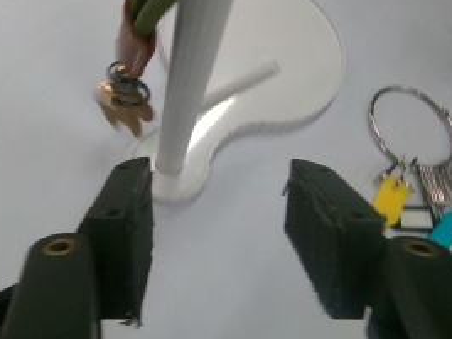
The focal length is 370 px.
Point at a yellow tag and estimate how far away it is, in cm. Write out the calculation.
Position in the image: (392, 196)
Edge pixels: (376, 195), (403, 206)
Size in the image = sqrt((403 - 376)**2 + (206 - 195)**2) = 29 px
Actual size ~ 2.3 cm
Depth = focal length * actual size / size in the image = 370 * 2.3 / 29 = 29.3 cm
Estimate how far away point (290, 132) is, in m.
0.308
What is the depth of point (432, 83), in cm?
35.4
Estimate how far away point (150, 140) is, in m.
0.276
